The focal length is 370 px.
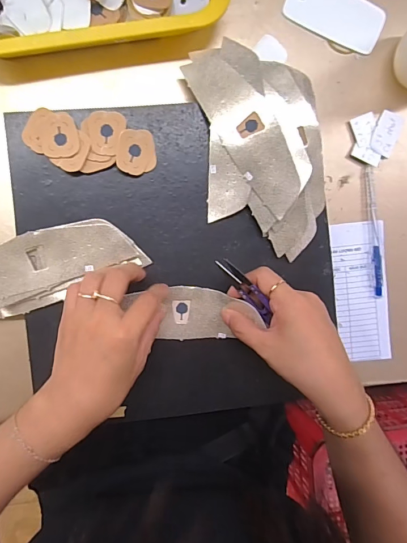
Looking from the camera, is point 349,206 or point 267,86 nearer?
point 267,86

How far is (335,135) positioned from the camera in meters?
0.395

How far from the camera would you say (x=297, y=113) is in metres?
0.347

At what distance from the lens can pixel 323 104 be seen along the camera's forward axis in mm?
391

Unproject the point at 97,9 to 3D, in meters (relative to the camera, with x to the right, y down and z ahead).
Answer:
(-0.098, -0.241, 0.323)

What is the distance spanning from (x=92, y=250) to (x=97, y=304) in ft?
0.217

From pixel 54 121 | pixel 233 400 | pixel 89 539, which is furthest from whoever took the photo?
pixel 233 400

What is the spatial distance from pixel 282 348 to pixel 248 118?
0.680 ft

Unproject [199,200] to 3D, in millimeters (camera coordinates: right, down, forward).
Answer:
(-5, -70, 355)

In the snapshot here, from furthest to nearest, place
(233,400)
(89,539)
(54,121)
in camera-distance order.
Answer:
(233,400) > (54,121) > (89,539)

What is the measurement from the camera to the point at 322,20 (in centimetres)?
38.2

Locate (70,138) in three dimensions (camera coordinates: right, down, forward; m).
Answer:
(-0.123, -0.123, 0.325)

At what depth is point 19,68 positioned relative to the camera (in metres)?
0.342

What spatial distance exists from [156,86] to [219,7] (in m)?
0.091

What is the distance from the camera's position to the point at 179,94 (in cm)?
37.4

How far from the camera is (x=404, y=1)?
15.26 inches

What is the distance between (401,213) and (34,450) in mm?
420

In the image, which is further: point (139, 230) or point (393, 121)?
point (393, 121)

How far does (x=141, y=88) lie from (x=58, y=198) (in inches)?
5.79

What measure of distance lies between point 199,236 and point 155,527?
0.765 ft

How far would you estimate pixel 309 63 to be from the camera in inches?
15.10

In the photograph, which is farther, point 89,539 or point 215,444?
point 215,444

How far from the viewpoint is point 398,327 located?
429mm
